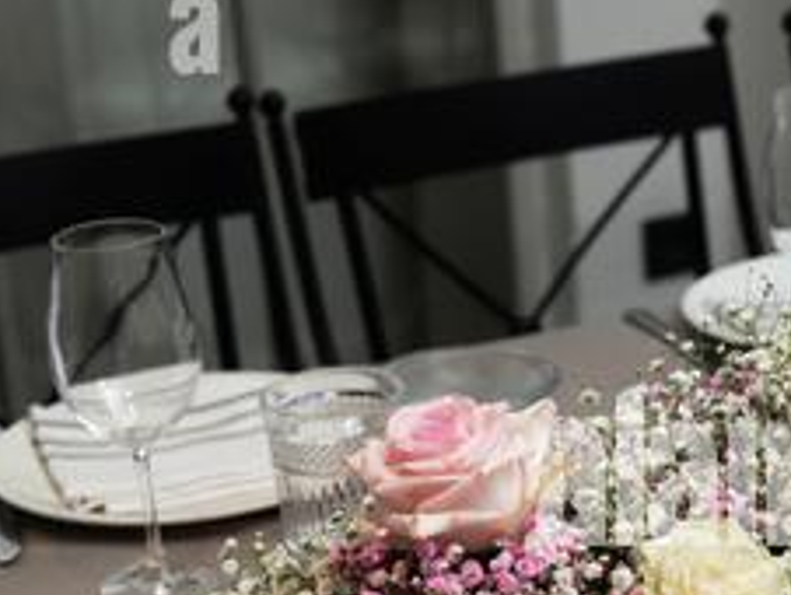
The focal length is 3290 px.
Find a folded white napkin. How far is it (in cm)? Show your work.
Position in the image: (176, 460)
Opposite edges: (47, 463), (267, 460)
Size in pixels = √((267 − 47)² + (463 − 460)²) = 220 px
Real size ≈ 16.4 cm
Depth = focal length × real size / size in pixels = 3290 × 16.4 / 220 = 245.3 cm
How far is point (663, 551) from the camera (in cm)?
185.4
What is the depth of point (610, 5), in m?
3.957
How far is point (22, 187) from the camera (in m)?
2.813
